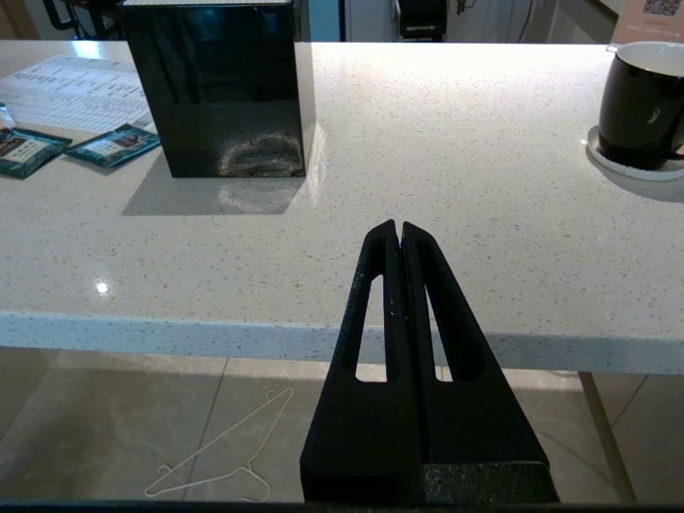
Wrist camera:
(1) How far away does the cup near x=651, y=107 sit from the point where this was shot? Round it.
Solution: 0.40m.
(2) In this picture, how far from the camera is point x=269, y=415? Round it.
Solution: 1.25m.
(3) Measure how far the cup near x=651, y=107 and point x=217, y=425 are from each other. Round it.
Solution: 1.19m.
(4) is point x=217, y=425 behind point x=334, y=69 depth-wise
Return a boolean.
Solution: True
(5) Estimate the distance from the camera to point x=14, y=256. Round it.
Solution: 0.39m.
